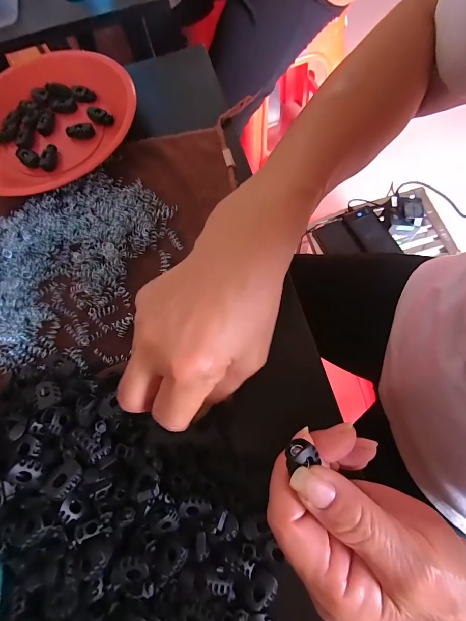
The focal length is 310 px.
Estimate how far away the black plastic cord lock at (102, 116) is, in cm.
33.4
